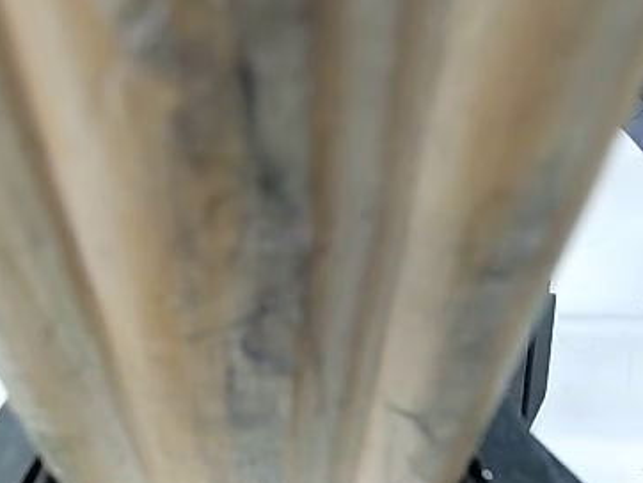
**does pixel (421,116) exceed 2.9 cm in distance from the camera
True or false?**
true

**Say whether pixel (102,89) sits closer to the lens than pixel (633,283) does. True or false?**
true

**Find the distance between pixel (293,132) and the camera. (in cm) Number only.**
4.1

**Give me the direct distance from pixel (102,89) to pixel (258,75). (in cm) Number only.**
1.1

